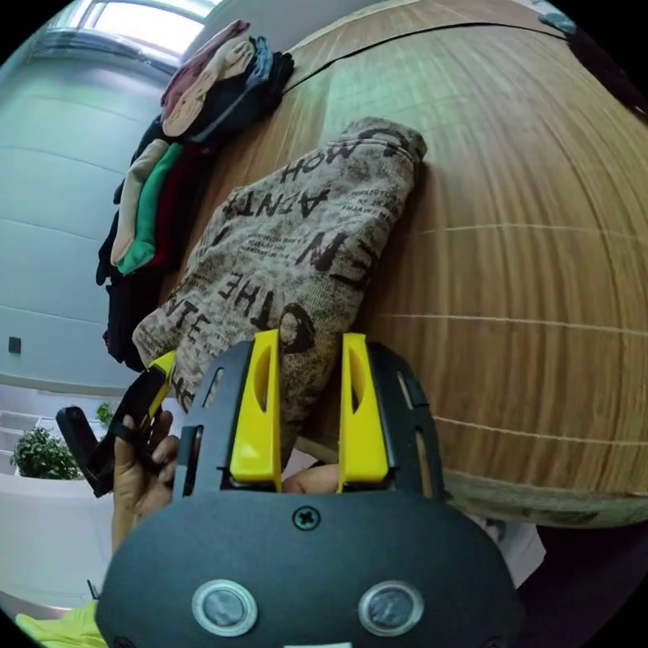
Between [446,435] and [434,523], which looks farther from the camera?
[446,435]

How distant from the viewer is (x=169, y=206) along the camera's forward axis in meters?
0.647

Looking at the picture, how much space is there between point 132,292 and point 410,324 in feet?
3.496

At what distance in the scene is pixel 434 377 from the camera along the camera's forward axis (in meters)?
0.165

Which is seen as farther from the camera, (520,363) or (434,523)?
(520,363)

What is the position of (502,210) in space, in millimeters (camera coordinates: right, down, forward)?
(150, -98, 148)

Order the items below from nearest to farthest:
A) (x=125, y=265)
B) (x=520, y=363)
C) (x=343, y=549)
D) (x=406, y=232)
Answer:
(x=343, y=549), (x=520, y=363), (x=406, y=232), (x=125, y=265)

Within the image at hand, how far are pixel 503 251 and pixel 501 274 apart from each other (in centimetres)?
2.0

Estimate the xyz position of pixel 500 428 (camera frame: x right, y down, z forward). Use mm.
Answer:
(130, 72, 128)

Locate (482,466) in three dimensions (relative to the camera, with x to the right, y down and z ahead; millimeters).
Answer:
(121, 103, 128)

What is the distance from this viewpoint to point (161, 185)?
1.965 feet

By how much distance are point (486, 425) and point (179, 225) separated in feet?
3.138

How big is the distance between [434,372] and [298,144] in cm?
46.8

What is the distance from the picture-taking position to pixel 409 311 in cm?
18.7

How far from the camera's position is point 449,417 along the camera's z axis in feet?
0.499

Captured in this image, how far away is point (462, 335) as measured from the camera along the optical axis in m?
0.159

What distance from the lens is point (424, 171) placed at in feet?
0.649

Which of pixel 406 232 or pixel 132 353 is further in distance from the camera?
pixel 132 353

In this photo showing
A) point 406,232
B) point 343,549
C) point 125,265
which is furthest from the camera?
point 125,265

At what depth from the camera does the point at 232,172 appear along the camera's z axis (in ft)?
1.851

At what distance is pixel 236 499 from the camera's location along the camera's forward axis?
0.045m

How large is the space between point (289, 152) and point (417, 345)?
447mm

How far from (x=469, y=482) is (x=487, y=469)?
0.017 metres
